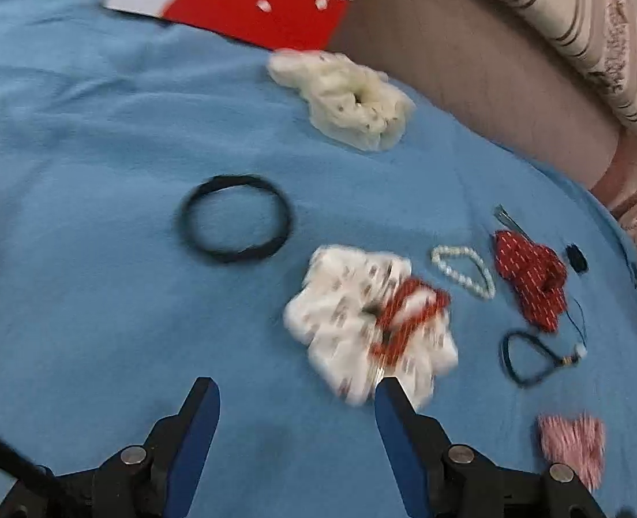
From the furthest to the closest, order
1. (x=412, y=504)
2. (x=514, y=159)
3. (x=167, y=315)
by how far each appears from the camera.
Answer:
1. (x=514, y=159)
2. (x=167, y=315)
3. (x=412, y=504)

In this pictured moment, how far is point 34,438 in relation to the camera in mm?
94

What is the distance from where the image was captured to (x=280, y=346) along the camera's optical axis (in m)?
0.16

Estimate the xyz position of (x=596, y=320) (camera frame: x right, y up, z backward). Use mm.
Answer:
(333, -62, -322)

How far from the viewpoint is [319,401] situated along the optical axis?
15.7 centimetres

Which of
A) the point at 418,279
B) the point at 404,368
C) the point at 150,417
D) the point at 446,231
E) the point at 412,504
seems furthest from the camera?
the point at 446,231

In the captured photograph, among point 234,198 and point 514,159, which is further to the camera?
point 514,159

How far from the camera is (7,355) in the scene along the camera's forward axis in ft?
0.34

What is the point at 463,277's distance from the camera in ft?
0.76

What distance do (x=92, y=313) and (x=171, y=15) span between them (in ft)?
0.98

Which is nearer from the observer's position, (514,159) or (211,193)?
(211,193)

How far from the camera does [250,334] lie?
0.16 metres

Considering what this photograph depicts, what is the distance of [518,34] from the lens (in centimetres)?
35.1

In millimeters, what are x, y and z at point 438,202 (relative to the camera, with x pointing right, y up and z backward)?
(97, 47, -273)

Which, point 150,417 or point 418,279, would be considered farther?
point 418,279

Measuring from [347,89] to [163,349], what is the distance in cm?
22.5

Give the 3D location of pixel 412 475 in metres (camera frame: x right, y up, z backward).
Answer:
(0.024, -0.052, -0.073)

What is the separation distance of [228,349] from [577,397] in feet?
1.03

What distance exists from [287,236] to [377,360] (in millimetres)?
75

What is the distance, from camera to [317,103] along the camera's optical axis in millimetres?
246

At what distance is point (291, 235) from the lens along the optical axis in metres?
0.19

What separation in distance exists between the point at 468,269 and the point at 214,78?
24.2 centimetres

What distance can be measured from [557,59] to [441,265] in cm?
42.5
